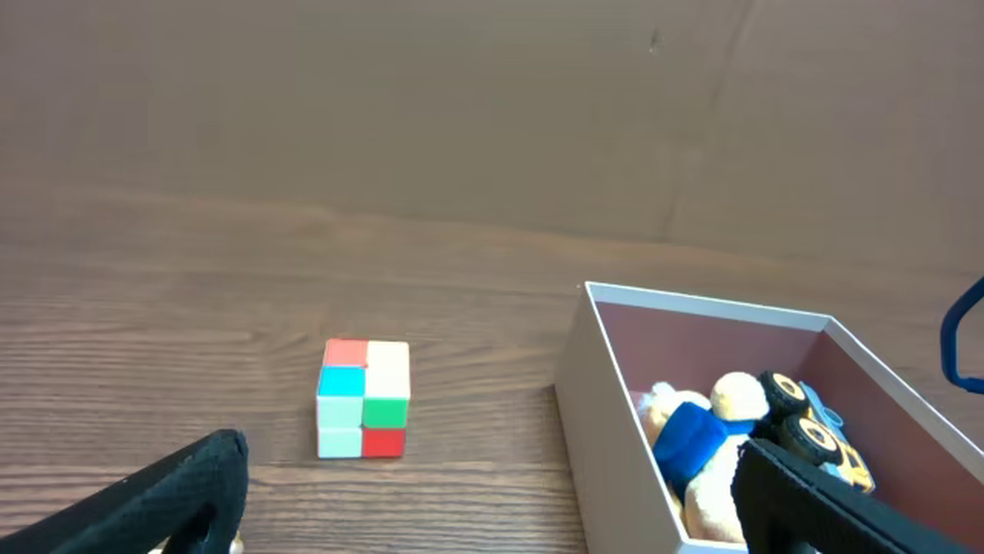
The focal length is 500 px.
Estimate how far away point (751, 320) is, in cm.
35.4
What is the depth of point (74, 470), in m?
0.256
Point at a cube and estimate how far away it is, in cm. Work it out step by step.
Position in the image: (363, 382)
Opposite edges: (363, 340), (363, 456)
Size in the image = 456 - 340 = 116 px
Real size ≈ 6.7 cm
Distance from the camera = focal length * real size / size in the image = 500 * 6.7 / 116 = 28.9 cm
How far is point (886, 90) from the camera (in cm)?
61.7
